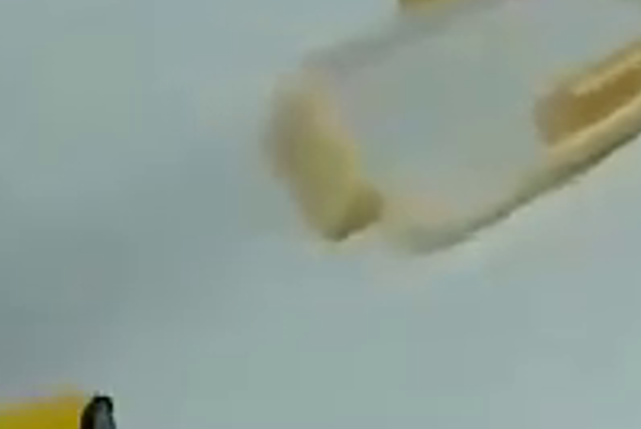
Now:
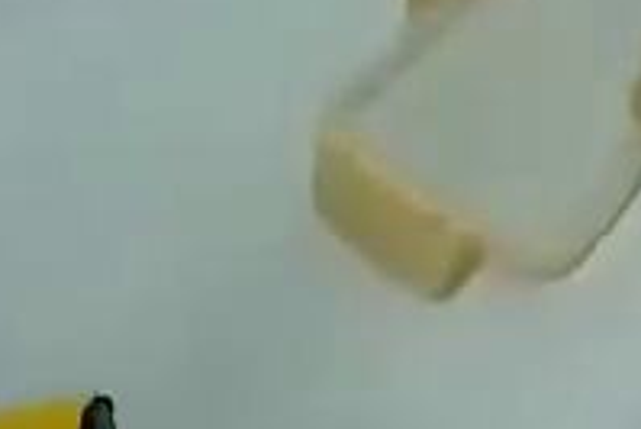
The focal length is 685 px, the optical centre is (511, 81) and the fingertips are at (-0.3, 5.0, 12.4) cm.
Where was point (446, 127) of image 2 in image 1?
[395, 108]
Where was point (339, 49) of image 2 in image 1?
[333, 24]
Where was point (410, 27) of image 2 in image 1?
[401, 19]
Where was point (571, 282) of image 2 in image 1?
[447, 253]
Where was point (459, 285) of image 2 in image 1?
[352, 232]
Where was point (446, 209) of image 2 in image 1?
[367, 172]
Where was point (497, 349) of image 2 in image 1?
[365, 292]
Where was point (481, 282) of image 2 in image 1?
[371, 234]
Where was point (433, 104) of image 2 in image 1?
[393, 87]
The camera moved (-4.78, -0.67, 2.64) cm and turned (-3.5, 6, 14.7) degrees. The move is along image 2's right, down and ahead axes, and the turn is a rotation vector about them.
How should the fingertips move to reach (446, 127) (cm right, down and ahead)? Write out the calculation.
Match in image 1: (395, 108)
Lens distortion: small
With the camera's turn undone = (395, 108) rotated by (3.5, -6, -14.7) degrees = (326, 105)
Parallax in x = 326 - 446 = -120 px
Pixels from centre = 326 - 511 = -185 px
Depth = (focal length · move right - pixels from centre · move ahead) / parallax = (685 · (-4.78) - (-185) · 2.64) / (-120) = (-3274.3 - (-488.4)) / (-120) = -2785.9 / (-120) = 23.2 cm
Right of the camera = (x - centre x) · depth / focal length = (446 - 511) · 23.2 / 685 = -2.2 cm
Down from the camera = (y - centre y) · depth / focal length = (127 - 81) · 23.2 / 685 = 1.6 cm
Offset = (right, down, depth) - fingertips = (-2.2, 1.6, 23.2) - (-0.3, 5.0, 12.4) = (-1.9, -3.4, 10.8) cm
Would the fingertips close on that exact spot? no
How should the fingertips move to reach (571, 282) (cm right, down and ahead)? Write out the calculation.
Match in image 1: (447, 253)
Lens distortion: small
With the camera's turn undone = (447, 253) rotated by (3.5, -6, -14.7) degrees = (417, 231)
Parallax in x = 417 - 571 = -154 px
Pixels from centre = 417 - 511 = -94 px
Depth = (focal length · move right - pixels from centre · move ahead) / parallax = (685 · (-4.78) - (-94) · 2.64) / (-154) = (-3274.3 - (-248.16)) / (-154) = -3026.14 / (-154) = 19.7 cm
Right of the camera ≈ 1.8 cm
Down from the camera ≈ 5.9 cm
Offset = (right, down, depth) - fingertips = (1.8, 5.9, 19.7) - (-0.3, 5.0, 12.4) = (2.1, 0.9, 7.3) cm
Would the fingertips close on that exact spot? no
